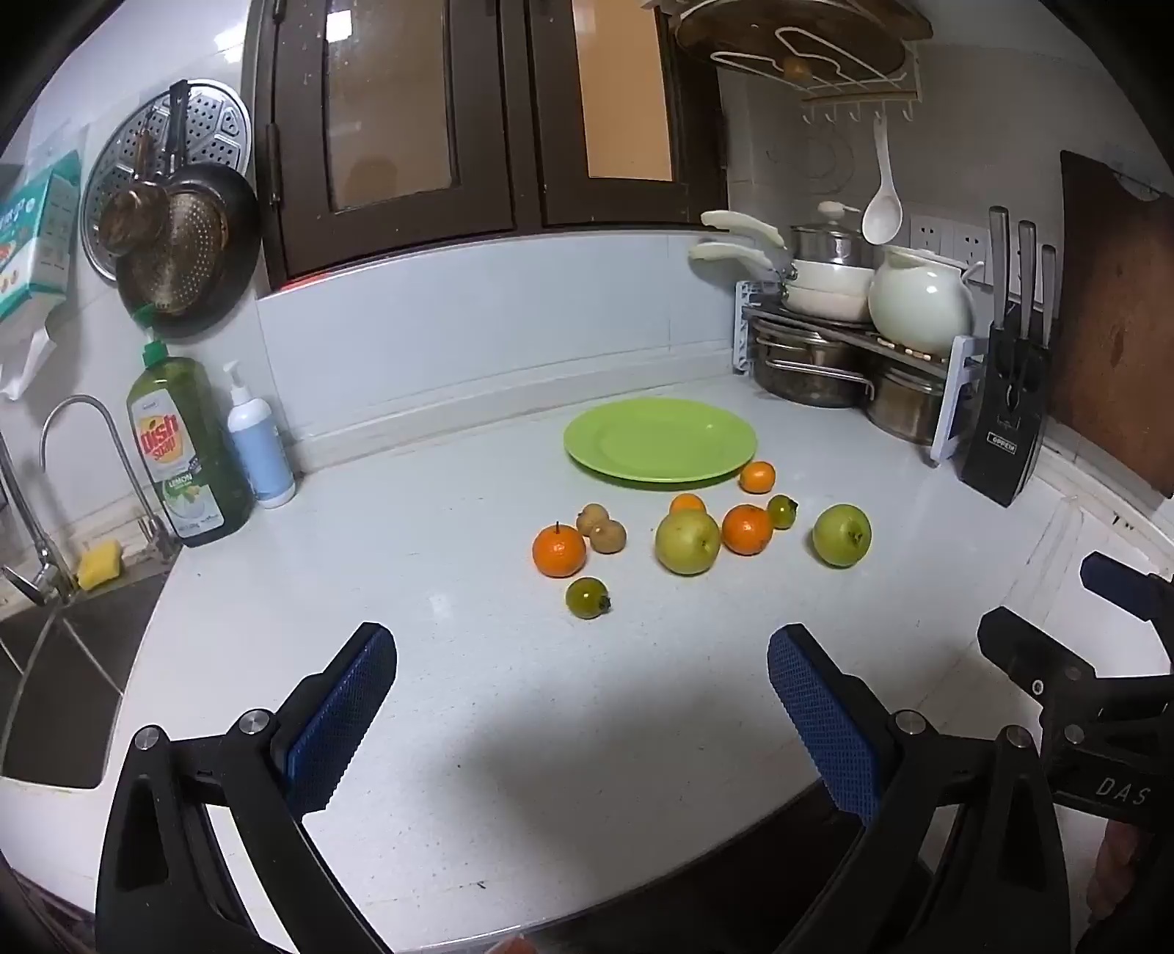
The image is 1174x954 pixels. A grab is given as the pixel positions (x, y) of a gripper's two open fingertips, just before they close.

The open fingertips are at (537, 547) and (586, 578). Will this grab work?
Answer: Yes

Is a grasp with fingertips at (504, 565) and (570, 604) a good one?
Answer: No

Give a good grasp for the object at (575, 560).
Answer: [[529, 561], [594, 562]]

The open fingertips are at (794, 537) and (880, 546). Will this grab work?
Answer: Yes

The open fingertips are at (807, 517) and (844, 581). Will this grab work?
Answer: Yes

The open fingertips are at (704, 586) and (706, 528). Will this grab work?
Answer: Yes

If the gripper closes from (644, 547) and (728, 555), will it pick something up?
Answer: Yes

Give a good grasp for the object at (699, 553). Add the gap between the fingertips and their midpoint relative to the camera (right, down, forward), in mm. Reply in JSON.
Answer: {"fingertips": [[648, 545], [726, 562]], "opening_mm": 62, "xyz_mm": [80, 42, 337]}

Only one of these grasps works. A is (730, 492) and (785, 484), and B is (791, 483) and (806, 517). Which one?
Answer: A

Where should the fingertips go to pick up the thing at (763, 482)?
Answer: [[723, 489], [789, 484]]

